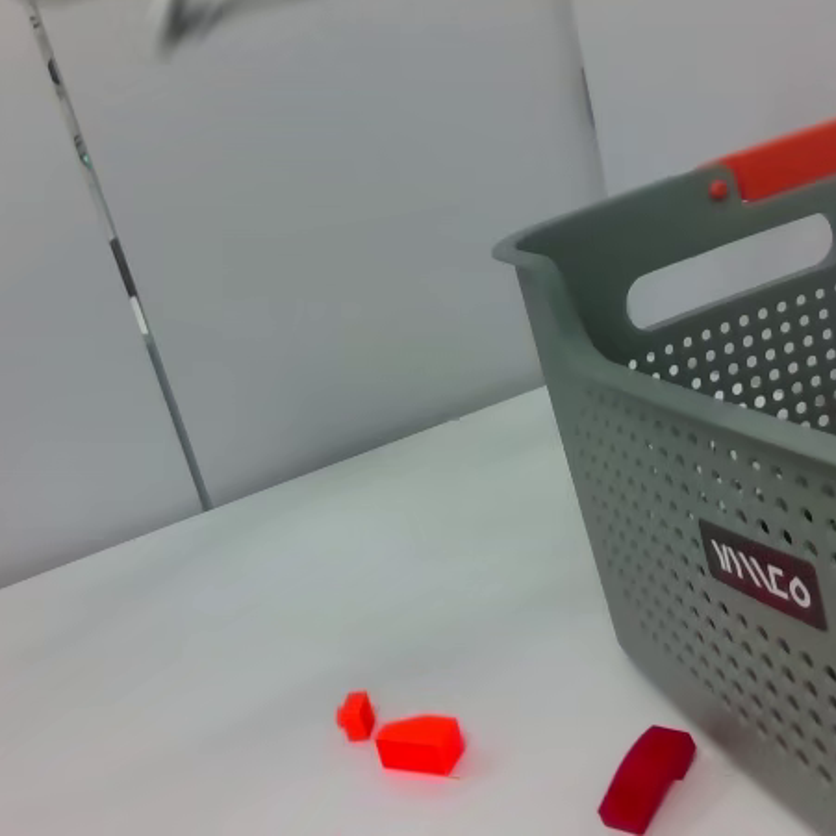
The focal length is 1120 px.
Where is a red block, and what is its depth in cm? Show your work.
Position in the image: (425, 744)
Opposite edges: (377, 745), (462, 745)
Apparent span = 462 - 377 = 85 px
Physical span: about 3.7 cm
Distance = focal length * physical span / apparent span = 1120 * 3.7 / 85 = 48.8 cm
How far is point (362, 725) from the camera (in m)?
0.518
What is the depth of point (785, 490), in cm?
32.1
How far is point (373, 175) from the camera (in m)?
0.857
